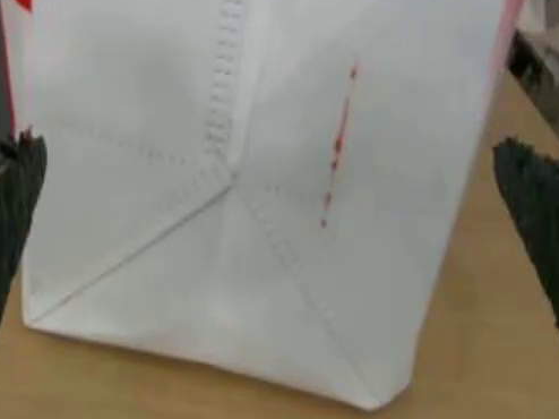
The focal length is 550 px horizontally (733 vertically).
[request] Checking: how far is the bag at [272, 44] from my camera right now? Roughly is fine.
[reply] 22 centimeters.
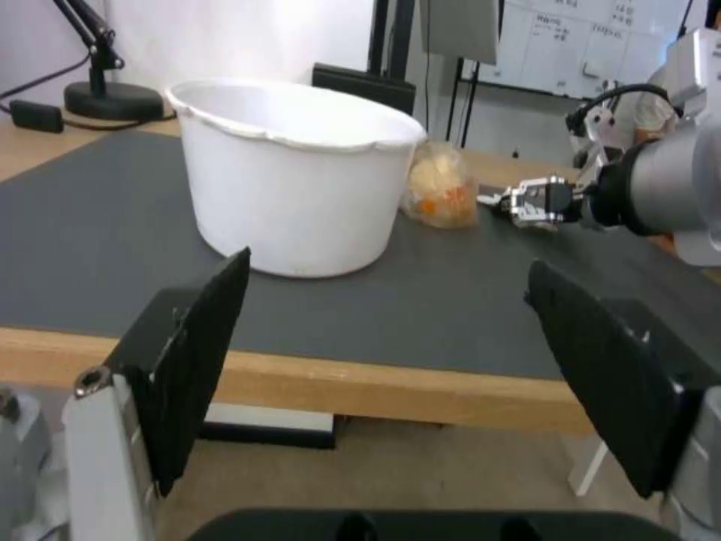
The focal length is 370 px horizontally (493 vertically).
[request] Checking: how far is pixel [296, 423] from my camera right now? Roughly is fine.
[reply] 115 centimeters.
